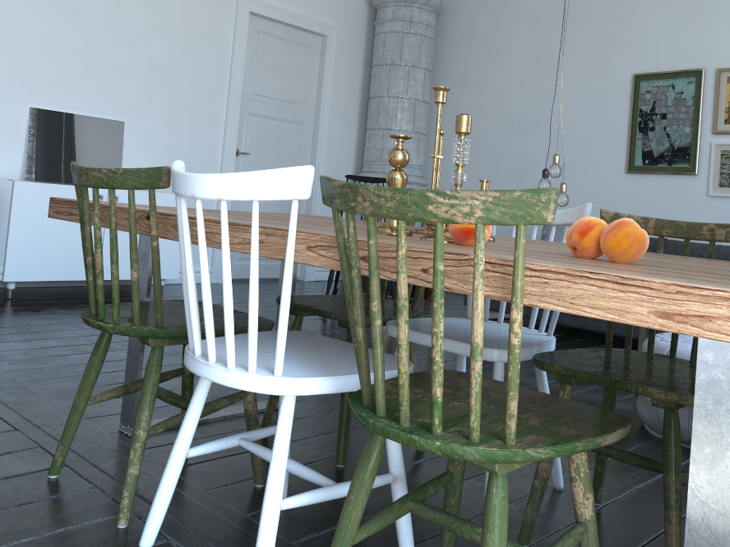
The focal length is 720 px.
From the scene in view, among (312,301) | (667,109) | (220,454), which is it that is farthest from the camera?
(667,109)

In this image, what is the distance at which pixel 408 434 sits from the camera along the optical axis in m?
1.13

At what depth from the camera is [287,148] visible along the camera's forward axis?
6631 millimetres

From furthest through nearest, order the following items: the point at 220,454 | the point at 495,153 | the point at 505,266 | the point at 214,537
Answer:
1. the point at 495,153
2. the point at 220,454
3. the point at 214,537
4. the point at 505,266

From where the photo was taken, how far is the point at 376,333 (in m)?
1.18

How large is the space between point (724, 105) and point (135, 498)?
16.4 feet

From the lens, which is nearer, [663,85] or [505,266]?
[505,266]

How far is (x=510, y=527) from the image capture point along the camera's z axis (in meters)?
1.92

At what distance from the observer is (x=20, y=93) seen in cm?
484

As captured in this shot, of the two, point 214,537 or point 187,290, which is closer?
point 187,290

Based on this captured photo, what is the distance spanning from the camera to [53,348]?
3.39 meters

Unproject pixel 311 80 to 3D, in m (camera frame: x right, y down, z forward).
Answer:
(-0.51, -1.83, 6.73)

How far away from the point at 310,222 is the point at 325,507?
2.57ft

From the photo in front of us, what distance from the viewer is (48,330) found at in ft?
12.4

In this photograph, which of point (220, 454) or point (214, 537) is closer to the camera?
point (214, 537)

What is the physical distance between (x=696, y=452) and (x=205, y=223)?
3.47 feet

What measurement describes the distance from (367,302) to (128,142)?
11.8ft

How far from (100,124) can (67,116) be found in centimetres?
25

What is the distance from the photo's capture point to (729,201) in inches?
208

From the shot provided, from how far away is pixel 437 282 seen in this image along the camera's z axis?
108 cm

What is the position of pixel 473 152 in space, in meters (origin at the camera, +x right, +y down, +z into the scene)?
(1.04, -1.16, 6.84)

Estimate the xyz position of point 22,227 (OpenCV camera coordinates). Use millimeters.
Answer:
(-2096, -287, 4465)

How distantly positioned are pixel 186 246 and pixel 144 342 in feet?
1.39
